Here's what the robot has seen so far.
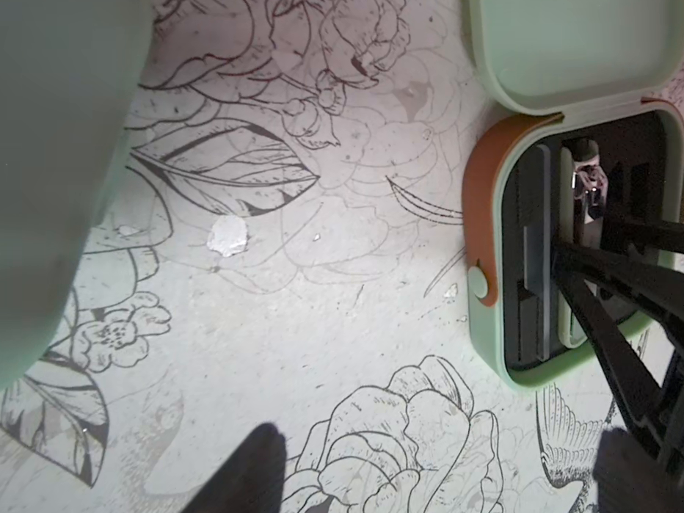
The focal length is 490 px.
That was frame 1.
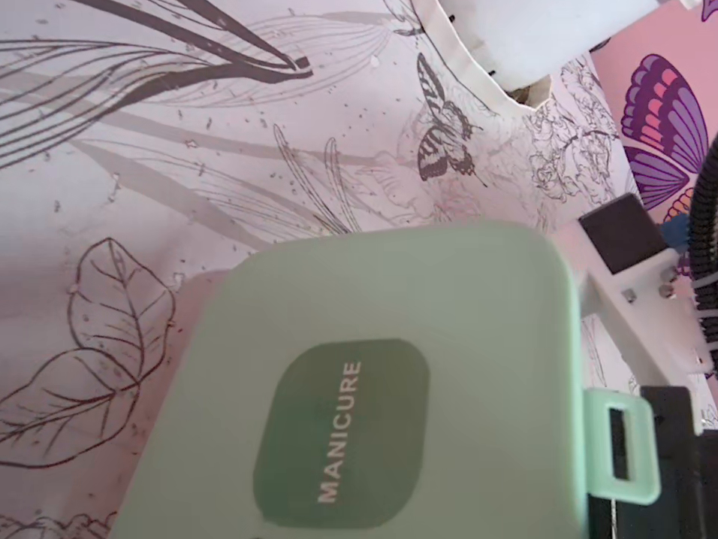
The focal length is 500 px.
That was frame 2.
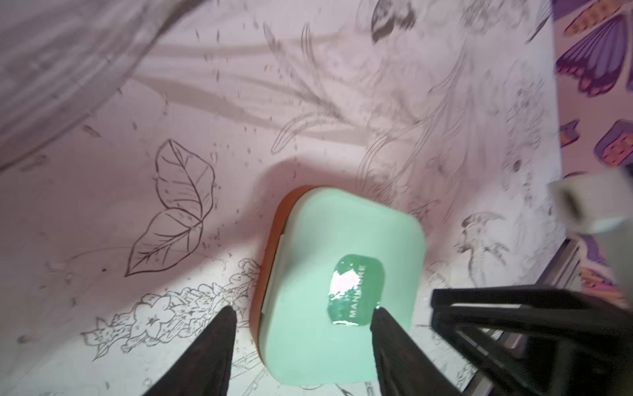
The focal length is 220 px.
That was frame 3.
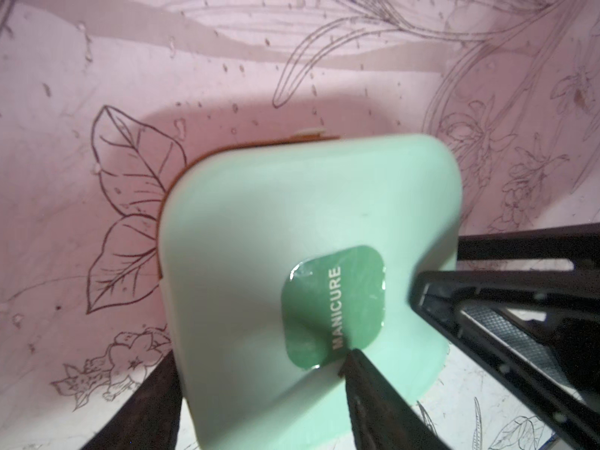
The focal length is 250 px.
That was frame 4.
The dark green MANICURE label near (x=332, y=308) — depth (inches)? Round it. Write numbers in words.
Three inches.
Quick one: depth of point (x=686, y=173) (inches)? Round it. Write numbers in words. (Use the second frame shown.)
Twenty-one inches.
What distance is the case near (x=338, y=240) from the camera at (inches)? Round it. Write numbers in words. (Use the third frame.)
Five inches.
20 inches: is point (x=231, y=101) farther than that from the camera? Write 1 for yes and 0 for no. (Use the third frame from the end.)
0
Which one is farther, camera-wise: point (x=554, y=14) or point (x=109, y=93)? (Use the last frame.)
Point (x=554, y=14).
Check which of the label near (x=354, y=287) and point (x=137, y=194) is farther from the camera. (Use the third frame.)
The label near (x=354, y=287).
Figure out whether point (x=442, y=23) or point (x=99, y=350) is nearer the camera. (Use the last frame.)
Point (x=99, y=350).
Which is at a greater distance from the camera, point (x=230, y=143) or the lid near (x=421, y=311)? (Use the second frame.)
Point (x=230, y=143).
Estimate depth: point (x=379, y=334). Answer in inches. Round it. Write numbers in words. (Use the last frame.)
Four inches.
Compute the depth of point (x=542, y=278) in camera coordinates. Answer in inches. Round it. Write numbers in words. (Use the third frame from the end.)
Four inches.
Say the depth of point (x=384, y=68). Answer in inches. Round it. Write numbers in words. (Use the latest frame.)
Four inches.
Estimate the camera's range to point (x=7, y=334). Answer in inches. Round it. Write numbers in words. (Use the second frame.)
Six inches.
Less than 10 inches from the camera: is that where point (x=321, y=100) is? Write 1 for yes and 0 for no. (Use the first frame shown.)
1
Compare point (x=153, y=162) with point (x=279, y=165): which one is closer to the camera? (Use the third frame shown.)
Point (x=153, y=162).
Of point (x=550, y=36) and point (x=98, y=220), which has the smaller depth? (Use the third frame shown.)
Point (x=98, y=220).
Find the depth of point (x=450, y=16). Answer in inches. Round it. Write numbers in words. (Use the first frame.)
Six inches.
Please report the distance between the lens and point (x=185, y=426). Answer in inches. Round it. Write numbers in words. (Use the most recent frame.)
Four inches.
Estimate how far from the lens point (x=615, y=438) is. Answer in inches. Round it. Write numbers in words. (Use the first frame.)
Three inches.
